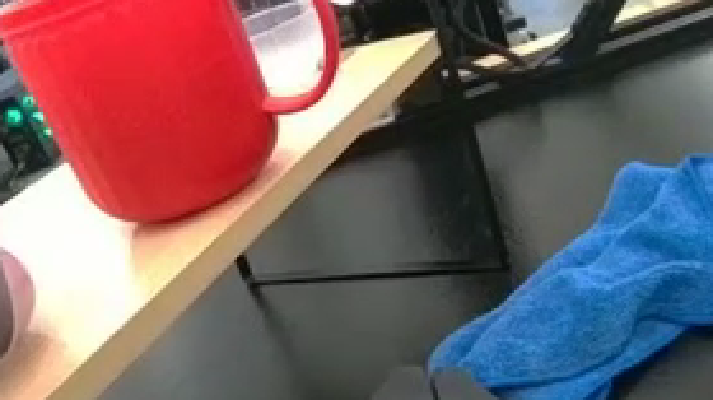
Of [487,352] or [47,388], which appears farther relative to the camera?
[487,352]

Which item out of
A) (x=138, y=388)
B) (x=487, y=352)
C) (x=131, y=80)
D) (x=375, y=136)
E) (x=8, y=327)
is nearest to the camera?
(x=8, y=327)

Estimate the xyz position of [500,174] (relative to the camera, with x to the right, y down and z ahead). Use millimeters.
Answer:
(107, -18, 621)

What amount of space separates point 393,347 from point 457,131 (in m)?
0.316

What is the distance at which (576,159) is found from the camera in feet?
1.958

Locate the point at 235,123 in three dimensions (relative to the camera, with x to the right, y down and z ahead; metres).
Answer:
(-0.045, -0.028, 0.308)

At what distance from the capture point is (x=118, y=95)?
0.290 meters

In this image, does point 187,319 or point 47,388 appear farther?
point 187,319

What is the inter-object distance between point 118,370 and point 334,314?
10.91 inches

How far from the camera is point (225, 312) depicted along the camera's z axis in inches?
22.70

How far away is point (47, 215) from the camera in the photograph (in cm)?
39.2

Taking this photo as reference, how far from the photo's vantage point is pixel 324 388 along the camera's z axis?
0.448m

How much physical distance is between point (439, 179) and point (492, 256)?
0.473 feet

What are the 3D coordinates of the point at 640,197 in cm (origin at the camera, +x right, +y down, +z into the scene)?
(16.2, -0.1, 47.1)

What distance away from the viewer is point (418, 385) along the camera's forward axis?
0.096 m

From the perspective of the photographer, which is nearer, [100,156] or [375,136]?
[100,156]

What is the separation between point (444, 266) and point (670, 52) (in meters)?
0.339

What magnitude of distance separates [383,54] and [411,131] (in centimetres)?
33.3

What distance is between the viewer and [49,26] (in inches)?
11.07

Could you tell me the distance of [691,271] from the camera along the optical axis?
38.3 centimetres

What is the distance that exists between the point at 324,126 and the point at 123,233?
0.097 m

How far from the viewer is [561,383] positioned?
1.194ft

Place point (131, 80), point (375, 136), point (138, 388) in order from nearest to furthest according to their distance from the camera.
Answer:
point (131, 80) < point (138, 388) < point (375, 136)
